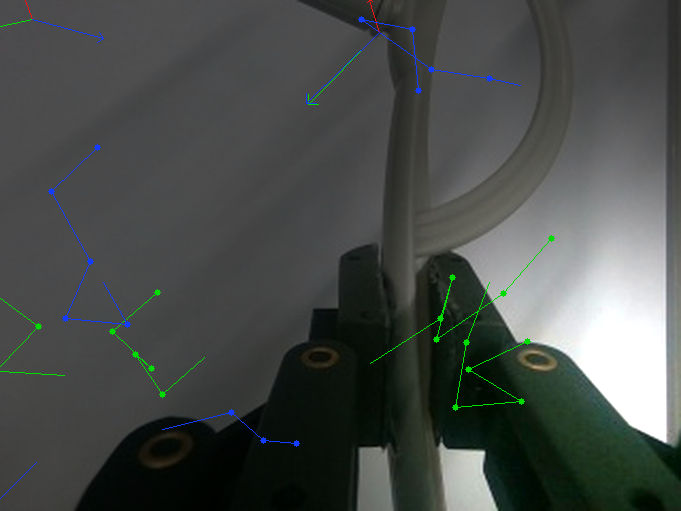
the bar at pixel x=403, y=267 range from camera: 10.0 centimetres
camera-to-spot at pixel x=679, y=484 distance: 4.6 centimetres
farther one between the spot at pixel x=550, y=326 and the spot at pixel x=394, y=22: the spot at pixel x=550, y=326
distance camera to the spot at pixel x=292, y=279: 19.2 centimetres
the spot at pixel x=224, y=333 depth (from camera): 18.4 centimetres
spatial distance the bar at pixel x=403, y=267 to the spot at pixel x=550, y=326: 10.7 centimetres
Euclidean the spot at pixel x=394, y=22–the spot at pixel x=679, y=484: 13.8 centimetres
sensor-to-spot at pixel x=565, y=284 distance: 18.4 centimetres
